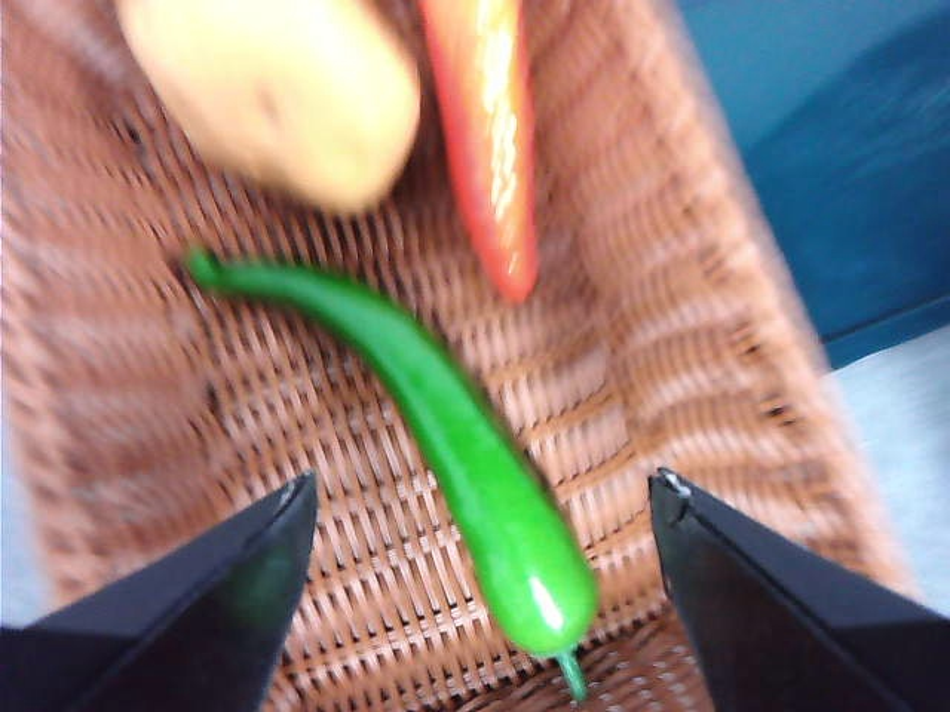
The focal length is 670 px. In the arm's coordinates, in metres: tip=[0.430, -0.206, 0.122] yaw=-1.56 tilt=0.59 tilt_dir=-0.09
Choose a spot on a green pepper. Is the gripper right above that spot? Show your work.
Green pepper: at (447, 417)
Spot straight below the gripper: (471, 499)
Error right in the image ≈ -0.007 m
Error up in the image ≈ 0.024 m
Image right, in the arm's axes = (cos(yaw), sin(yaw)) = (cos(-1.56), sin(-1.56)) = (0.011, -1.000)
Image up, in the arm's axes = (-sin(yaw), cos(yaw)) = (1.000, 0.011)
Move = error right × image right + error up × image up = -0.007 × (0.011, -1.000) + 0.024 × (1.000, 0.011) = (0.024, 0.007) m
Target = tip + move = (0.430, -0.206) + (0.024, 0.007) = (0.454, -0.199) m
Length of the move = √(0.024² + 0.007²) = 0.025 m
Lined up (within 0.02 m)? 0.025 ≥ 0.02, so no
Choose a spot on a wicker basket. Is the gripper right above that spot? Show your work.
Wicker basket: at (698, 358)
Spot straight below the gripper: (471, 499)
Error right in the image ≈ 0.068 m
Error up in the image ≈ 0.041 m
Image right, in the arm's axes = (cos(yaw), sin(yaw)) = (cos(-1.56), sin(-1.56)) = (0.011, -1.000)
Image up, in the arm's axes = (-sin(yaw), cos(yaw)) = (1.000, 0.011)
Move = error right × image right + error up × image up = 0.068 × (0.011, -1.000) + 0.041 × (1.000, 0.011) = (0.042, -0.068) m
Target = tip + move = (0.430, -0.206) + (0.042, -0.068) = (0.472, -0.274) m
Length of the move = √(0.042² + (-0.068)²) = 0.080 m
Lined up (within 0.02 m)? 0.080 ≥ 0.02, so no
